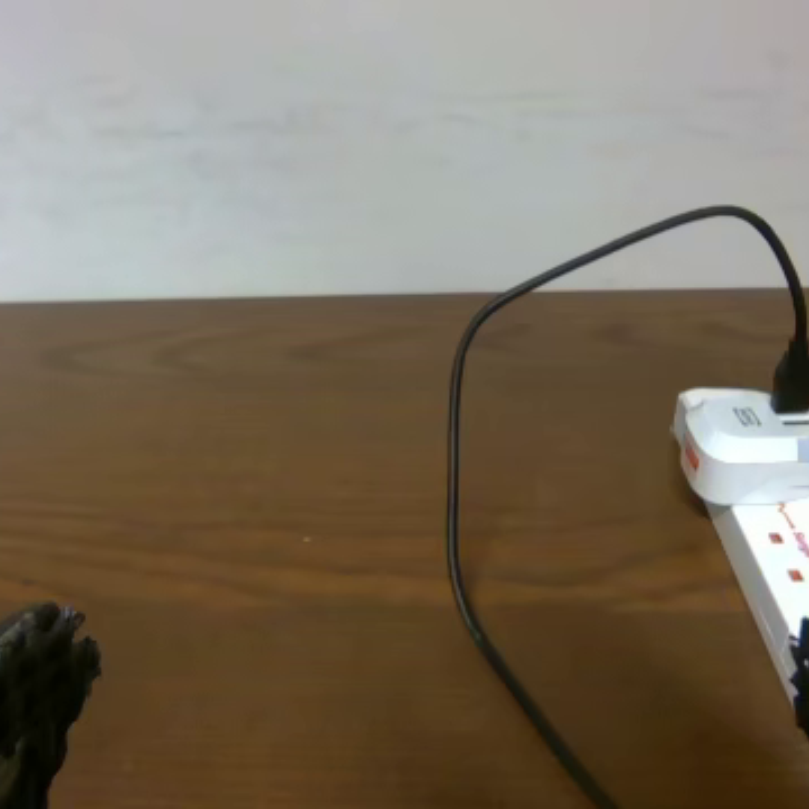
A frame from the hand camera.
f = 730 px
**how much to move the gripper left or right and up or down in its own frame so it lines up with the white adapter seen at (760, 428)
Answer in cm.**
Right 14.8 cm / down 7.5 cm.

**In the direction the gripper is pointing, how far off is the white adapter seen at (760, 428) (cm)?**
22.1 cm.

